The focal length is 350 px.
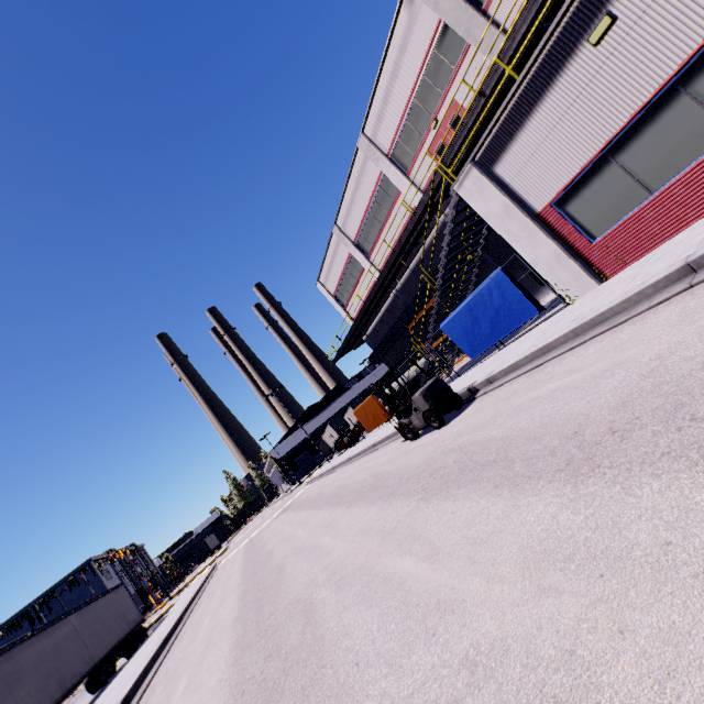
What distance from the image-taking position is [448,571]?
344 centimetres

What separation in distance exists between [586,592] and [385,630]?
2.05 m

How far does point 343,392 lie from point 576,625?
76292 millimetres

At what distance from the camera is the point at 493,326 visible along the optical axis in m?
12.7

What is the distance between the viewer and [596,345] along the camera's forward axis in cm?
598

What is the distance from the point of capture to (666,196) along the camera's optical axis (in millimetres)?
7609

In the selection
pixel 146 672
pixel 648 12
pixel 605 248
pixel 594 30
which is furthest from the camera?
pixel 146 672

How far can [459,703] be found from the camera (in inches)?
83.7

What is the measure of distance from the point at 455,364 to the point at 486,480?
2069cm

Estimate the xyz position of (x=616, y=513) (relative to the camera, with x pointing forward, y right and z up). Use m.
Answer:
(2.49, 1.87, -1.14)

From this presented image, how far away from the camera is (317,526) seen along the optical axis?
1120cm

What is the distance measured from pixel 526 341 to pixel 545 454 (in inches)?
265

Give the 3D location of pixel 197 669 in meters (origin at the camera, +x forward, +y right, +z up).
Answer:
(7.18, -3.15, -6.47)

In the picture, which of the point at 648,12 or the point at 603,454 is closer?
the point at 603,454

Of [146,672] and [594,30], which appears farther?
[146,672]

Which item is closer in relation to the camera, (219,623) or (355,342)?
(219,623)

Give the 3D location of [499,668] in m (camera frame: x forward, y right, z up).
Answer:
(2.13, 0.89, -1.91)

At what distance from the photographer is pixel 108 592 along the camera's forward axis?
21.2 meters

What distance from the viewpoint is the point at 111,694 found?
1089 centimetres

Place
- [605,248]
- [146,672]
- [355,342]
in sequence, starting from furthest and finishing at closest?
[355,342] > [146,672] > [605,248]

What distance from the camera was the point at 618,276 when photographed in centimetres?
815

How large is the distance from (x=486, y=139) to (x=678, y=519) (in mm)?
10250

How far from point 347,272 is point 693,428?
3075 cm
